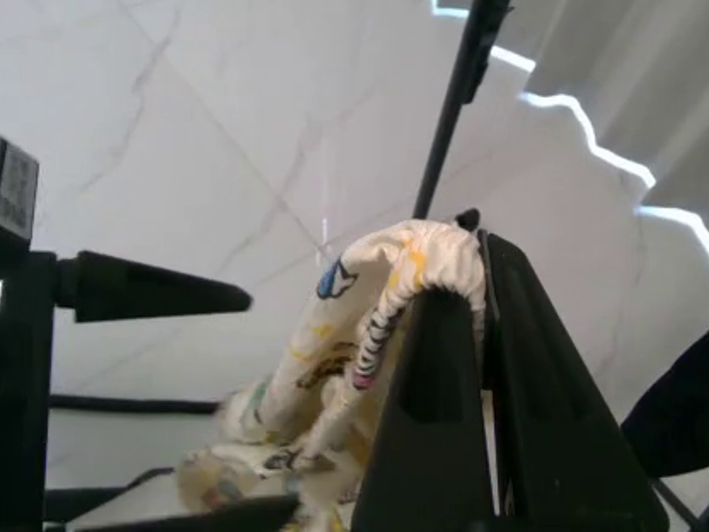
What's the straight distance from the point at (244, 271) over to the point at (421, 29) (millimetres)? 774
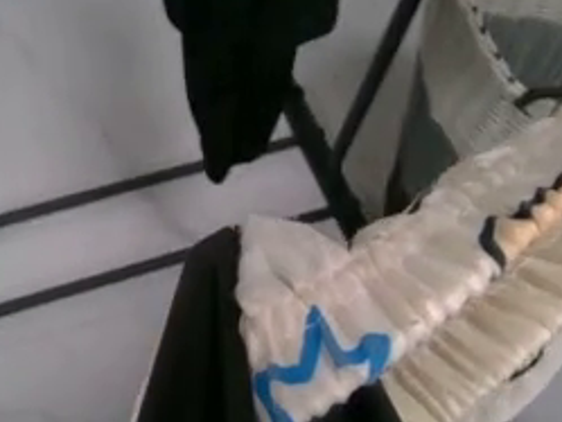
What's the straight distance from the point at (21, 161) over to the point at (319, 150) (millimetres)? 479
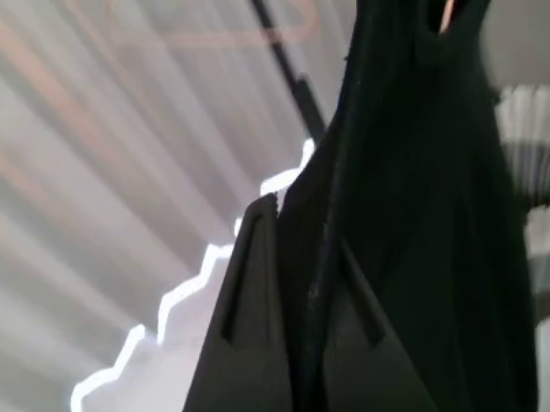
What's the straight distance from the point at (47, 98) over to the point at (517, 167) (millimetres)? 1098
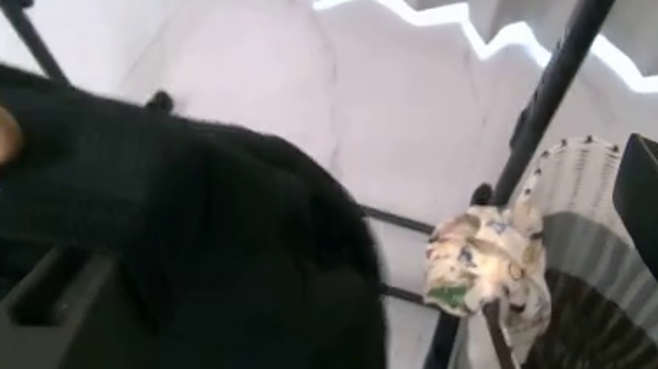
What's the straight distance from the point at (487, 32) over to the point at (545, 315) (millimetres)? 833
